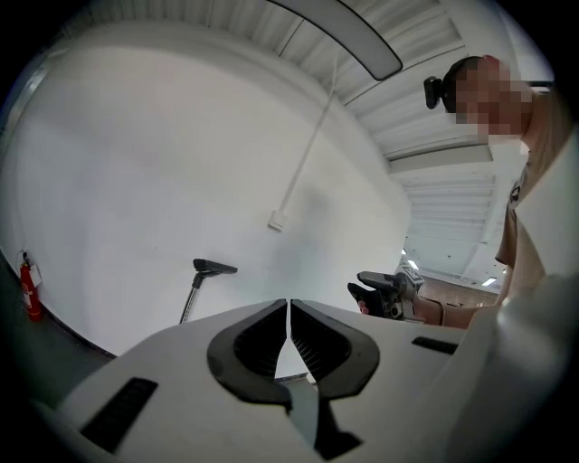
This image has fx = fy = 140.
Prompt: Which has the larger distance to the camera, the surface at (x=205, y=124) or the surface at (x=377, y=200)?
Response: The surface at (x=377, y=200).

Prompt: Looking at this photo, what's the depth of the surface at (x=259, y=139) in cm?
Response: About 68cm.

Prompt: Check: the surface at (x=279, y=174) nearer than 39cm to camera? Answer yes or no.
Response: No.

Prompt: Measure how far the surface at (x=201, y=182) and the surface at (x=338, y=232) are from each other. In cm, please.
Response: About 93cm.

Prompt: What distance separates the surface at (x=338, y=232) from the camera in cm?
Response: About 99cm.

